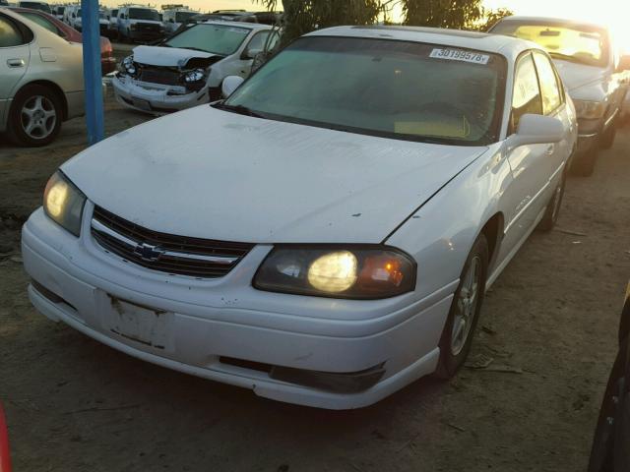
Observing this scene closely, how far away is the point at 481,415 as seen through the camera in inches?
124

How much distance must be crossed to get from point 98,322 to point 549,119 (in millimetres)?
2417

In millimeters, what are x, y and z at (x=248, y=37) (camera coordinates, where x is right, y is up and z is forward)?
(-981, 2929, 11195)

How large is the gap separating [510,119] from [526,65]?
2.74 ft

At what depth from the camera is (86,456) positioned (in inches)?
106

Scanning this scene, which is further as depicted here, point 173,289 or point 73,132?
point 73,132

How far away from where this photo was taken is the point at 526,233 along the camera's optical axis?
15.2 feet

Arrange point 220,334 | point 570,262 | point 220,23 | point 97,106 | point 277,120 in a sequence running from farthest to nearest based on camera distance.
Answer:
point 220,23 > point 97,106 > point 570,262 > point 277,120 > point 220,334

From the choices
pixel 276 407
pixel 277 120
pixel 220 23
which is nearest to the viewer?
pixel 276 407

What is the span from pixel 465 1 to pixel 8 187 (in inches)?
337

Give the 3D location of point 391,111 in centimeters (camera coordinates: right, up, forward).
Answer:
(38, 62, 379)

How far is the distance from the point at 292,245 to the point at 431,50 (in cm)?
193

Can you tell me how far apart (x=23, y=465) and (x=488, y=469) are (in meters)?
1.66

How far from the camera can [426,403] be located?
3199 millimetres

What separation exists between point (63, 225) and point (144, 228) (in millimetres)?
534

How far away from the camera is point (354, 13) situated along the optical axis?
8.89 metres

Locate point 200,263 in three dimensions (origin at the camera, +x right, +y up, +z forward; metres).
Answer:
(-0.40, -0.10, 2.67)

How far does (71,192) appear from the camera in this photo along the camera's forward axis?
10.3 ft

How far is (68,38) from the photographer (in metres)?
8.84

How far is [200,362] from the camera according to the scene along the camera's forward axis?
2.67 m

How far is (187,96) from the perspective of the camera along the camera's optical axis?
1016 centimetres

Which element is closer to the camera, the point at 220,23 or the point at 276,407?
the point at 276,407
